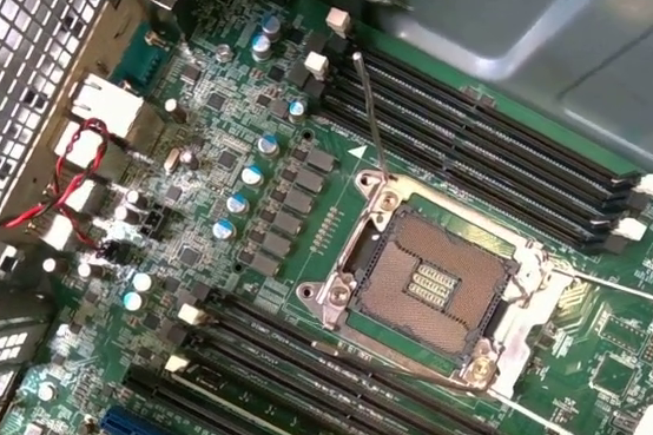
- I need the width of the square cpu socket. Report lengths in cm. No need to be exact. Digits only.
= 6
